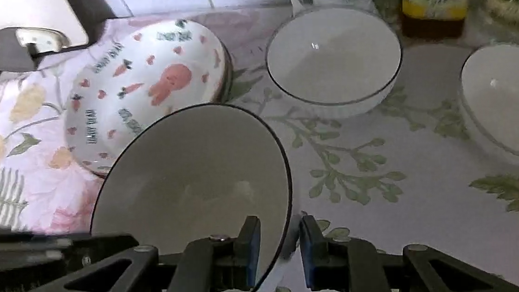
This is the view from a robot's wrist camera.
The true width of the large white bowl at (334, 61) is 11.4 cm.
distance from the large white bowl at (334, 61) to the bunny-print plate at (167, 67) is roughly 18.5 cm
